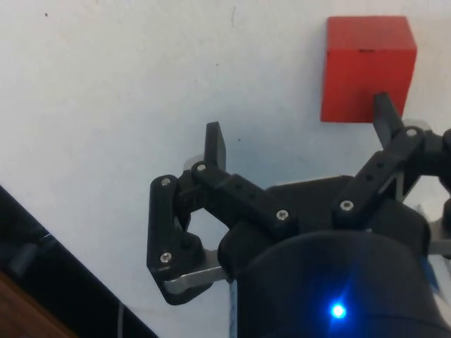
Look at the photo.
Checking: how far is the red block at (366,67) from my camera right now (cm)? No need to be exact. 24 cm
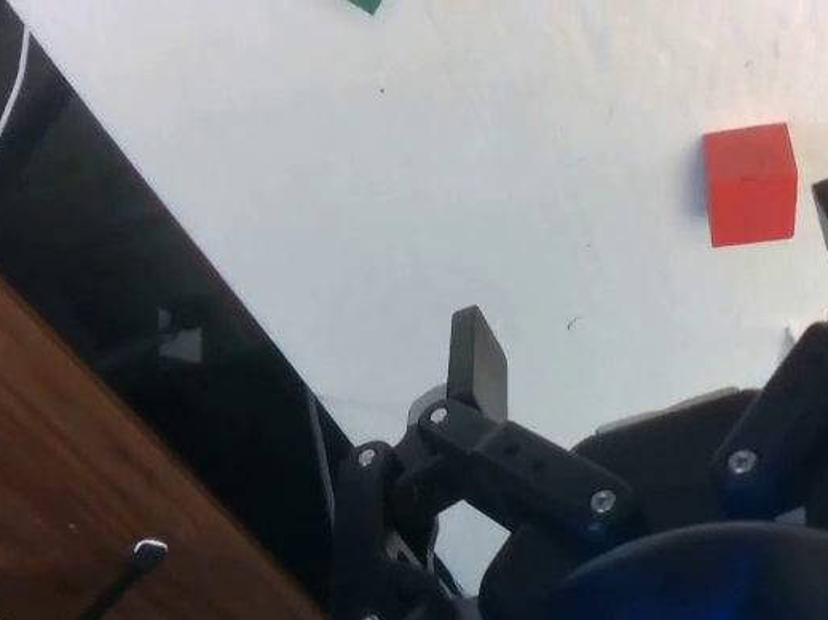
Checking: how far is the red block at (749,185) from my camera right now (cm)? No need to be exact. 56 cm
